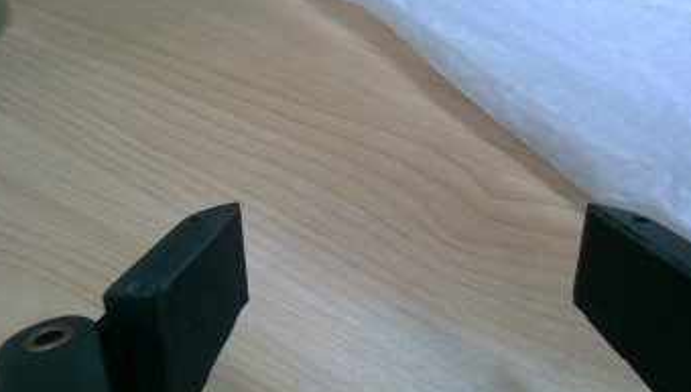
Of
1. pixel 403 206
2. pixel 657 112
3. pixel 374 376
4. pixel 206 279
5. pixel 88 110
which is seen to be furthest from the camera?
pixel 88 110

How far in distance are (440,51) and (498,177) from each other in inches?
3.61

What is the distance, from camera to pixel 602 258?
86mm

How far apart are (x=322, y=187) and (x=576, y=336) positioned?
0.335 ft

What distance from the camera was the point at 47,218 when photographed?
17.4cm

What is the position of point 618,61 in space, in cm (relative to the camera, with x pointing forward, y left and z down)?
(21.8, -14.0, -6.9)

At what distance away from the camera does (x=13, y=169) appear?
0.19 m

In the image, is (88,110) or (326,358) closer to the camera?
(326,358)

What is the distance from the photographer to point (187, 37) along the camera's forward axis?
0.26 meters

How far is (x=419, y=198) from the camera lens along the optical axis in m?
0.17

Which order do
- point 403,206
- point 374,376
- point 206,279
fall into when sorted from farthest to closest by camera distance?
point 403,206, point 374,376, point 206,279

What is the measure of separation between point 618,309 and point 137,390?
86 millimetres

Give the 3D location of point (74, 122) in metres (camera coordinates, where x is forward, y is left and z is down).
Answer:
(0.213, 0.126, -0.034)

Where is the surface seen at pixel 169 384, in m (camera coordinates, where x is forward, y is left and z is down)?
(0.068, 0.027, 0.029)

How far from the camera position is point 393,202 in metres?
0.17

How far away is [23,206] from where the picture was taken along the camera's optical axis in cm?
17.9

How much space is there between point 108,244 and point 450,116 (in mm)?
147

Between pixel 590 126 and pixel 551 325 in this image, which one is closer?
pixel 551 325

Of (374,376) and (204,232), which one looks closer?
(204,232)

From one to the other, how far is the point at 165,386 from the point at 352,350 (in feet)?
0.23

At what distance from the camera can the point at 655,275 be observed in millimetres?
72

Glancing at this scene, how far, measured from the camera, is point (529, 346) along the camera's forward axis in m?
0.13

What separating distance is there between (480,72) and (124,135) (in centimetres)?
17.1
